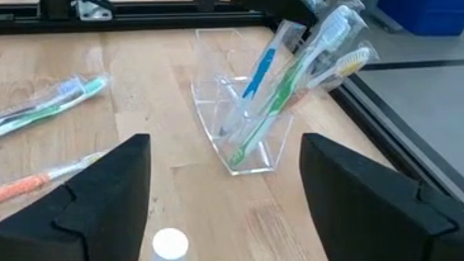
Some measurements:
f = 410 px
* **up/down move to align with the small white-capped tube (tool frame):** 5.3 in down.
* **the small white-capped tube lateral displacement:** 0.8 in left.
